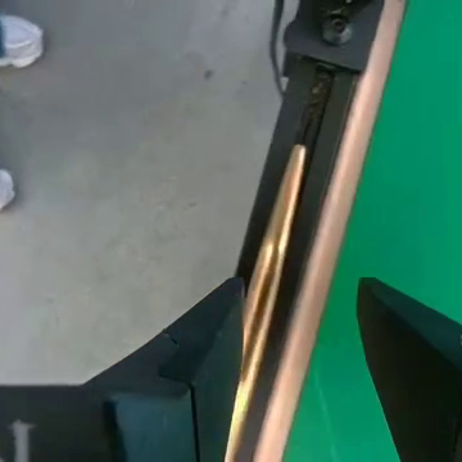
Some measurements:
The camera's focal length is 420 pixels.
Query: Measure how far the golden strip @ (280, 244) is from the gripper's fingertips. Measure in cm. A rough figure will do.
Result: Roughly 2 cm
